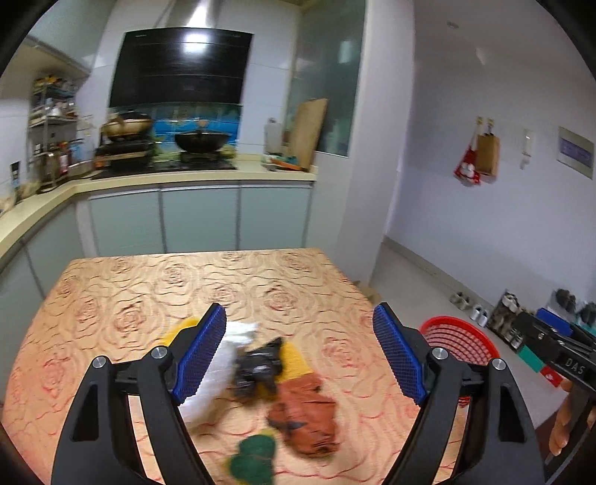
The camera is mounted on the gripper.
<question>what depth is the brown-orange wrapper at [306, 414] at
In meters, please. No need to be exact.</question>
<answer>Roughly 0.17 m from the viewpoint.</answer>
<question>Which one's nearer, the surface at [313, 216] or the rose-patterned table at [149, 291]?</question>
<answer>The rose-patterned table at [149, 291], I think.</answer>
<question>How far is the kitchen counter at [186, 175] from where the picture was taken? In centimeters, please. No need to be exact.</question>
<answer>Its depth is about 86 cm.</answer>
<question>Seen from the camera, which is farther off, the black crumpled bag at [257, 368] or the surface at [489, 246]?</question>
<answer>The surface at [489, 246], it's more distant.</answer>
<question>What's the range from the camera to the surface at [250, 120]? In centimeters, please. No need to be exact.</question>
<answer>About 135 cm from the camera.</answer>
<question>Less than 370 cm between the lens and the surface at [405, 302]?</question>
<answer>yep</answer>
